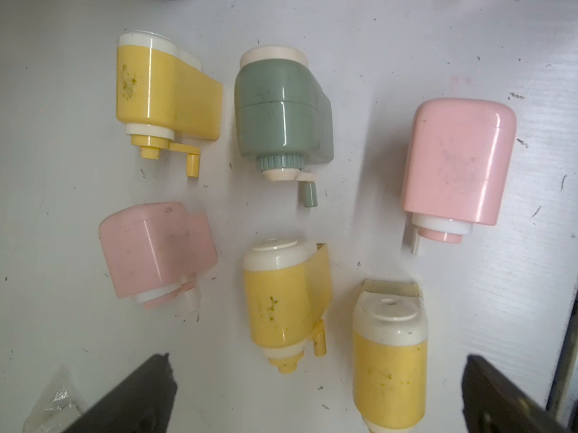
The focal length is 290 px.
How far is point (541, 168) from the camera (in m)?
0.216
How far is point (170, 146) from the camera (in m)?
0.245
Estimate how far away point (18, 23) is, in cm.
36.1
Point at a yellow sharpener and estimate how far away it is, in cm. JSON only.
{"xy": [391, 366], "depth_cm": 16.7}
